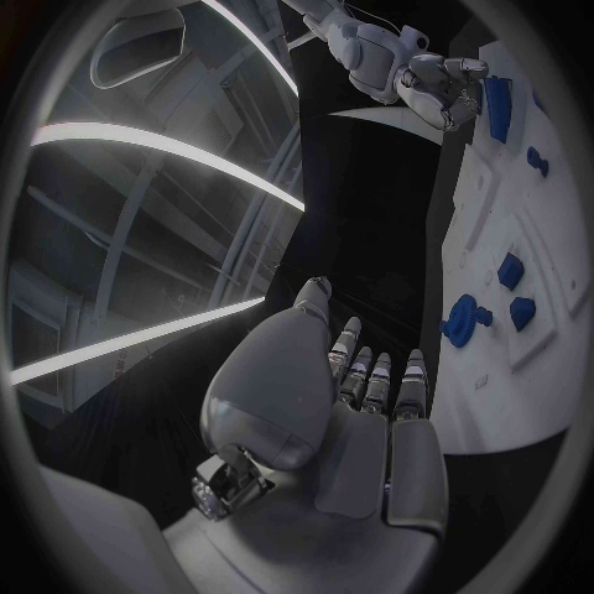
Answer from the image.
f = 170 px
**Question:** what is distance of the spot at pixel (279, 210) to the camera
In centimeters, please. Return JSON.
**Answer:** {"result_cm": 268.4}

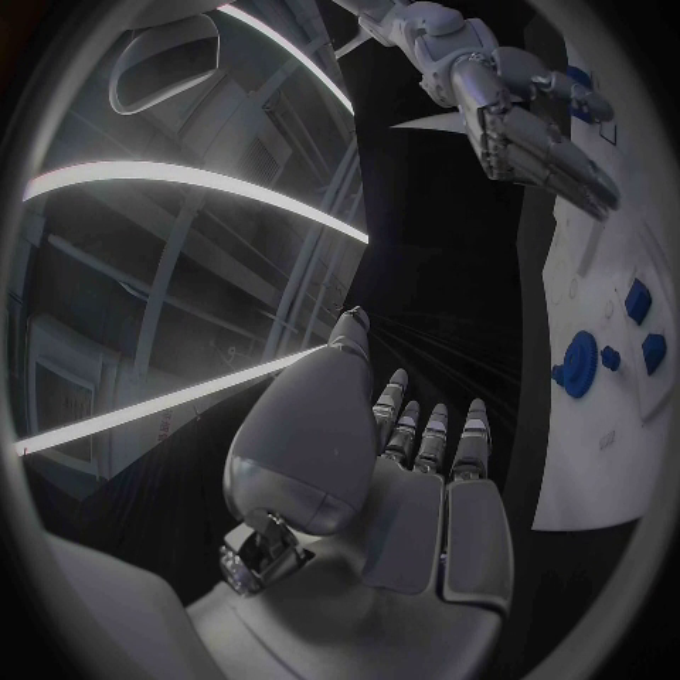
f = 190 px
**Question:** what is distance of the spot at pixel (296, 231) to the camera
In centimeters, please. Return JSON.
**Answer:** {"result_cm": 253.7}

